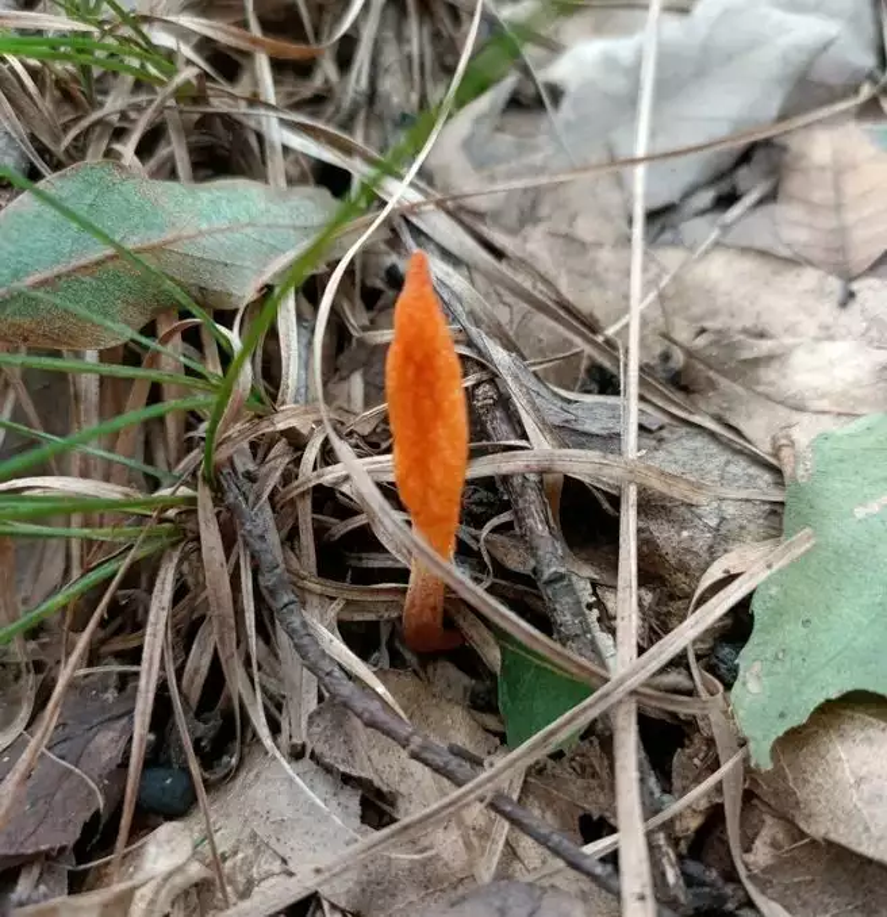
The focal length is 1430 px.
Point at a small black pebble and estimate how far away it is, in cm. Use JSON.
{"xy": [166, 791], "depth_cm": 15.3}
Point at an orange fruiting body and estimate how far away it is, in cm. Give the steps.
Pixel: (426, 441)
Edge pixels: (421, 252), (434, 649)
Apparent size = √((434 − 421)² + (649 − 252)²) = 397 px
Real size ≈ 3.6 cm
Depth = focal length × real size ÷ apparent size = 1430 × 3.6 ÷ 397 = 13.0 cm
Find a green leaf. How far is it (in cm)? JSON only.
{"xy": [533, 693], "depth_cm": 14.9}
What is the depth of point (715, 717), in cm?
14.6
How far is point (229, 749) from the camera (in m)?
0.160
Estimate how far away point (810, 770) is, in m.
0.142
